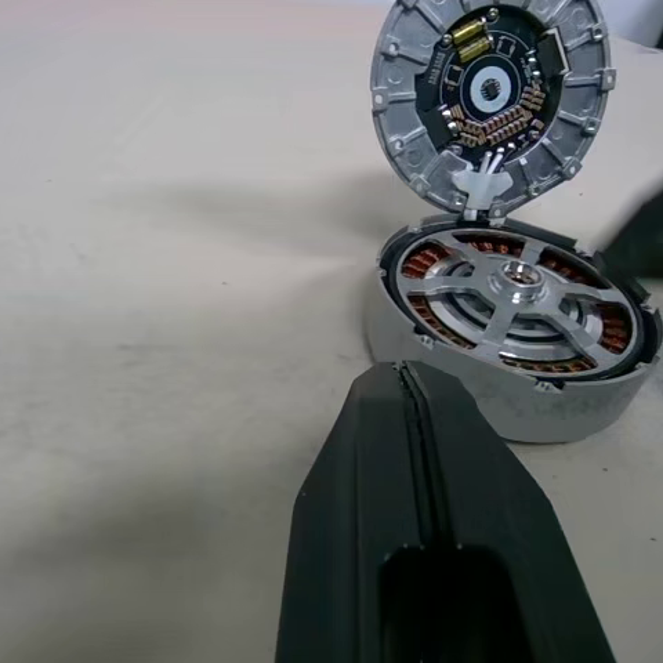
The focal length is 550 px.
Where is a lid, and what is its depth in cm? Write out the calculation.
Location: (489, 90)
Opposite edges: (373, 109), (604, 109)
Size in the image = 604 - 373 = 231 px
Physical size ~ 8.5 cm
Depth = focal length * physical size / size in the image = 550 * 8.5 / 231 = 20.2 cm
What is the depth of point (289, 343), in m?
0.185
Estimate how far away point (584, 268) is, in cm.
19.2
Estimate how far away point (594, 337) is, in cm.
16.8
